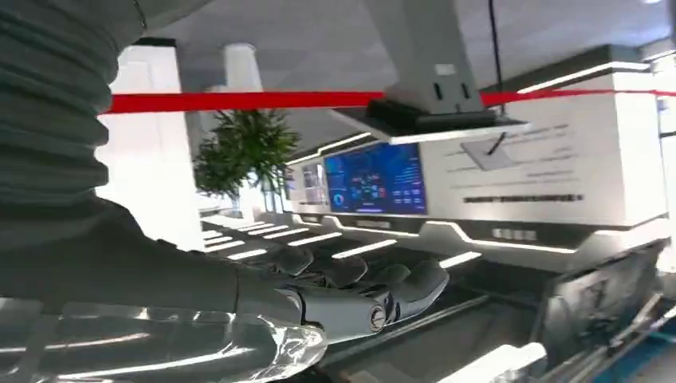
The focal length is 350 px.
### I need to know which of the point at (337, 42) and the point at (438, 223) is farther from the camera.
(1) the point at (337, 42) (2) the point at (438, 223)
2

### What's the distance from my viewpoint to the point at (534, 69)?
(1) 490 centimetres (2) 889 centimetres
1

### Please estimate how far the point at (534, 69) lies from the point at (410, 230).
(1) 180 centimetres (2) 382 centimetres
2

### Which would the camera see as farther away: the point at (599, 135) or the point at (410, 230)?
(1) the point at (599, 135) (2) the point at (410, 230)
2

